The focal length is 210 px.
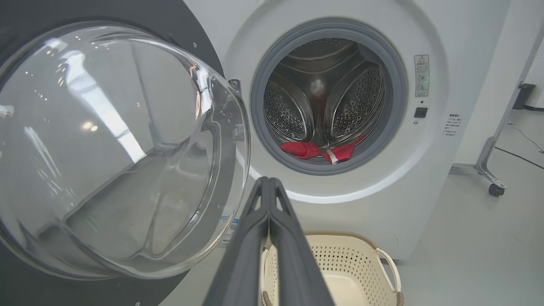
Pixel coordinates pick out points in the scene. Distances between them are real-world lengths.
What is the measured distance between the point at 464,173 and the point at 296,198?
1.20 metres

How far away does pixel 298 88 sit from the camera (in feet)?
2.52

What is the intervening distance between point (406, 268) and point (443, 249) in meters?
0.18

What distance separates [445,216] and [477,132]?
1.628ft

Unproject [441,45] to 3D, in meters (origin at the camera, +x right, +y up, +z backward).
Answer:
(0.306, 0.218, -0.355)

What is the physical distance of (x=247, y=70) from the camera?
0.45 meters

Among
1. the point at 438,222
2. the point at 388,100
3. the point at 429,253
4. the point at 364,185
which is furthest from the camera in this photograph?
the point at 438,222

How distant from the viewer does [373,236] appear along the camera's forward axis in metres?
0.59

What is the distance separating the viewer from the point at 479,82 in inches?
14.57

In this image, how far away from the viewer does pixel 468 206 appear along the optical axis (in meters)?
0.89

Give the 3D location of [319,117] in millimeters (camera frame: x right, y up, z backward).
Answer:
(190, 191, -819)

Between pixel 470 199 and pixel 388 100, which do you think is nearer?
pixel 388 100

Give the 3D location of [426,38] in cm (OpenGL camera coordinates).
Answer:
(28.5, 23.4, -36.3)

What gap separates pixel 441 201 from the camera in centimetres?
91.8

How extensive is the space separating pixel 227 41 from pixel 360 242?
584mm

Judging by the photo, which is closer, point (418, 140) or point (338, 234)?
point (418, 140)

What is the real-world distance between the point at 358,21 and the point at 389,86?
139 millimetres

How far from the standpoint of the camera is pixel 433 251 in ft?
2.24

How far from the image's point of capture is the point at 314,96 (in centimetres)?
78.4

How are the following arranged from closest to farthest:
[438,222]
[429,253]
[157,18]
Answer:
[157,18] → [429,253] → [438,222]

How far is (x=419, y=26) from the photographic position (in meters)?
0.35

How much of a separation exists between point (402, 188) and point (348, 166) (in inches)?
5.51

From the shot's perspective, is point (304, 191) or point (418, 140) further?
point (304, 191)
